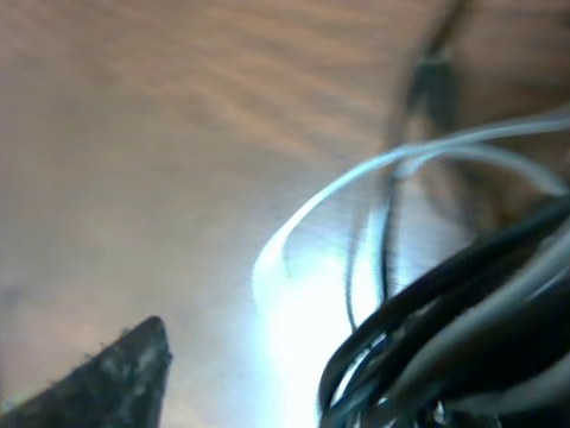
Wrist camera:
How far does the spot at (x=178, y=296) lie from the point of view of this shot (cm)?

24cm

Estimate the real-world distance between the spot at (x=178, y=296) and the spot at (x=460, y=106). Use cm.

19cm

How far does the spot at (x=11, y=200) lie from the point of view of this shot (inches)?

13in

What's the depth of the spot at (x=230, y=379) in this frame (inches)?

9in

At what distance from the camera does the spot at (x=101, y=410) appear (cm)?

7cm

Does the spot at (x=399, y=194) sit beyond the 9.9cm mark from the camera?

Yes

